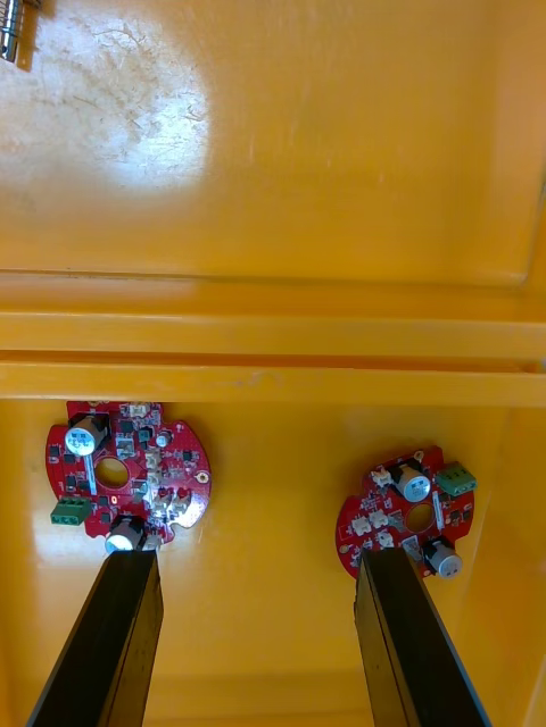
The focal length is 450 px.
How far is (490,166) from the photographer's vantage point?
217 millimetres

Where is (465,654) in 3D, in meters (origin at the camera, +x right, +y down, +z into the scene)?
(0.138, 0.206, 0.300)

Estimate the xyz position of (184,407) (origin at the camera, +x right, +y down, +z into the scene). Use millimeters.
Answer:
(-41, 29, 240)

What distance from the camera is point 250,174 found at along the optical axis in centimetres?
20.9

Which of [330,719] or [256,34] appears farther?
[330,719]

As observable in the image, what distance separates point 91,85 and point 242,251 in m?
0.097

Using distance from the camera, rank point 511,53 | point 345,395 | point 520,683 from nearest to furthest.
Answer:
1. point 345,395
2. point 511,53
3. point 520,683

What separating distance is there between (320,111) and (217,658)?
0.333 metres

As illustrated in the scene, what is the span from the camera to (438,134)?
0.211 meters

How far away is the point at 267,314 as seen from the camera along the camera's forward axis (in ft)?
0.552

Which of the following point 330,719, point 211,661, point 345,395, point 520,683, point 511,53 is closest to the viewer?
point 345,395

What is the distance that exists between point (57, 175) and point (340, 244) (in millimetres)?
137

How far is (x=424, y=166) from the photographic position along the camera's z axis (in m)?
0.214

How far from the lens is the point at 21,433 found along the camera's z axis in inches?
9.37

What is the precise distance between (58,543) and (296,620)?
15.9 centimetres

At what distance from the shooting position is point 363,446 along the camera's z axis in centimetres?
25.6

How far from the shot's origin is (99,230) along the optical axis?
0.211 metres

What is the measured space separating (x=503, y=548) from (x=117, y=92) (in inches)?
12.59

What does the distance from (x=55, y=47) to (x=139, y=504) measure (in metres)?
0.222

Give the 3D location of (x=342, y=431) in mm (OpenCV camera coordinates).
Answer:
(45, 44, 252)

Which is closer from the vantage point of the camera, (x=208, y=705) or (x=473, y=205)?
(x=473, y=205)

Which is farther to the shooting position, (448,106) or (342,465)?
(342,465)

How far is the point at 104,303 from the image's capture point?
0.576 feet
